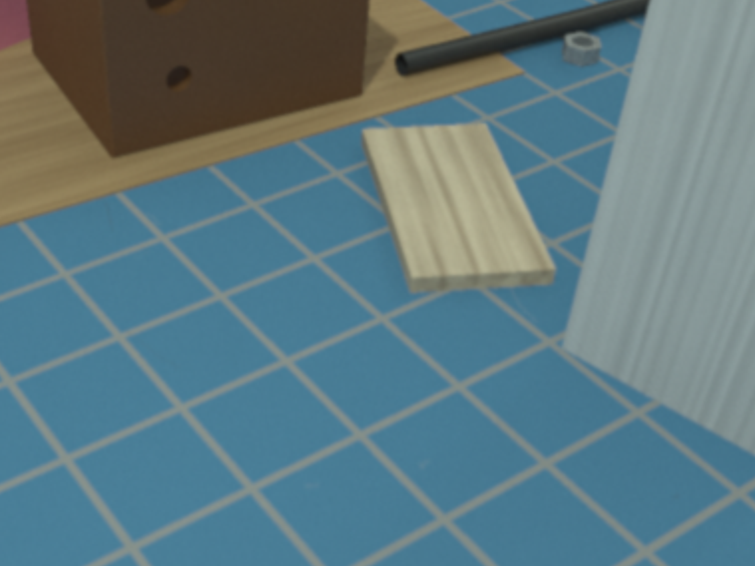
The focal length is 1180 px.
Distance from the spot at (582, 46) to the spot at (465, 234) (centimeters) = 9.8 cm
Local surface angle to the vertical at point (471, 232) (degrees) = 90°
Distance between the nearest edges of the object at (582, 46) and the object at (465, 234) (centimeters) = 5.0 cm
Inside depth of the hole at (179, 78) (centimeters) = 0.3 cm
